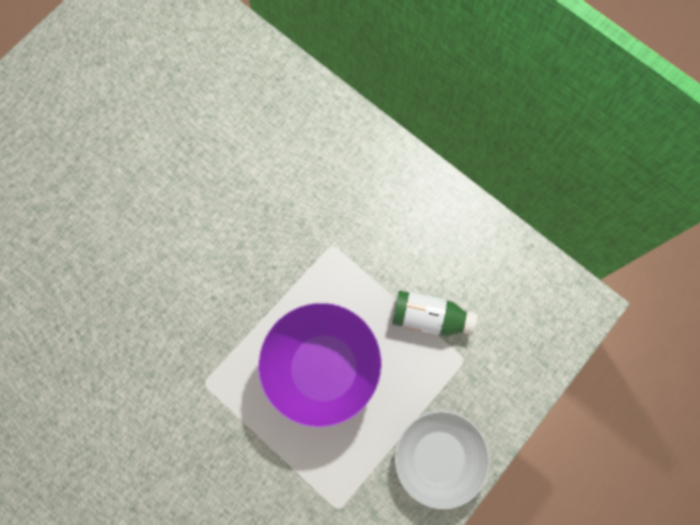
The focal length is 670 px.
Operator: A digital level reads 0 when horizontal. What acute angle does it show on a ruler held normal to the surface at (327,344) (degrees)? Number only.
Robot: 89
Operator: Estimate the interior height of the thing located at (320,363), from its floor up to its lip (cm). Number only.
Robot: 7.9
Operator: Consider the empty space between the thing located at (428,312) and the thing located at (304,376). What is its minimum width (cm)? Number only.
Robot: 3.9
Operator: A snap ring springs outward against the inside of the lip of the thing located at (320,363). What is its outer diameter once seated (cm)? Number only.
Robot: 15.2
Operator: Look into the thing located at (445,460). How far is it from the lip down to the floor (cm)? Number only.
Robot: 3.3
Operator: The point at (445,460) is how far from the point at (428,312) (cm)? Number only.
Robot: 19.7
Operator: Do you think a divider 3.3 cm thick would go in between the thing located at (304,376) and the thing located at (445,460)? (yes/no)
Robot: Yes.
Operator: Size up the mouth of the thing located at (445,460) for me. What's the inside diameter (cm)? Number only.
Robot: 11.7
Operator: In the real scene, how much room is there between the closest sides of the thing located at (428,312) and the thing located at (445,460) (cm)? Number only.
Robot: 9.9
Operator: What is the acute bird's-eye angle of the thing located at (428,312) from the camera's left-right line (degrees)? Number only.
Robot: 13
